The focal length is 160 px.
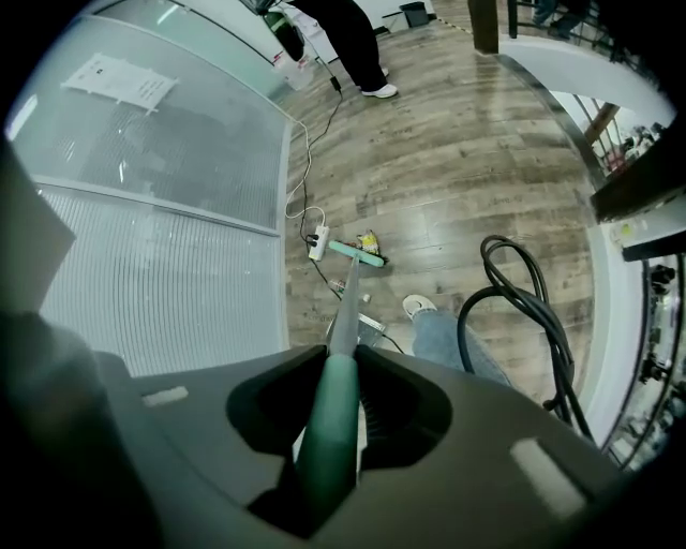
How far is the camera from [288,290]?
44.23 inches

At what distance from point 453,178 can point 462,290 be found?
20.36 inches

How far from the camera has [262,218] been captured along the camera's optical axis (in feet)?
3.47

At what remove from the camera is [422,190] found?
2.281 feet

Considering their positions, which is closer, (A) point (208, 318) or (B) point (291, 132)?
(A) point (208, 318)

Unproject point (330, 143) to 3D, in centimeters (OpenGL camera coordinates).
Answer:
(-9.8, 95.1, -102.5)

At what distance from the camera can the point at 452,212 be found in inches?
24.57

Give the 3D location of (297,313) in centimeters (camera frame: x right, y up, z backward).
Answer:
(-31.6, -29.2, -106.4)

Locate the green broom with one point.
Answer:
(346,311)

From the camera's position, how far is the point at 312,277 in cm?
101.4

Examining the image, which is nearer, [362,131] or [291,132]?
[362,131]

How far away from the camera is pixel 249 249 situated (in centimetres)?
96.2

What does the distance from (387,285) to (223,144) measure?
1366 millimetres

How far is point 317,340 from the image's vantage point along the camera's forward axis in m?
0.96

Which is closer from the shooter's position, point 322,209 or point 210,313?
point 210,313

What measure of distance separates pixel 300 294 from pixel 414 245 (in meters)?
0.76

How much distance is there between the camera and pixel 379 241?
2.618 ft

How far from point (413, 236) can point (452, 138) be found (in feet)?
1.93
